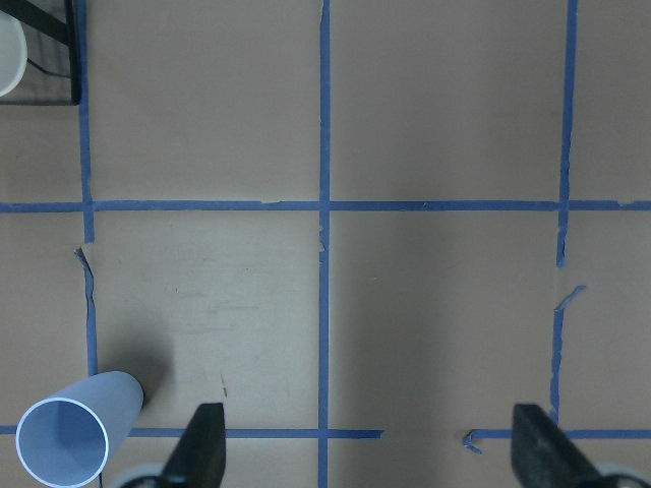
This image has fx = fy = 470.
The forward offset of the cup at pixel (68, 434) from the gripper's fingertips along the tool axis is 26.8 cm.
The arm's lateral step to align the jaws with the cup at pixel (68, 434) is 26.1 cm left.
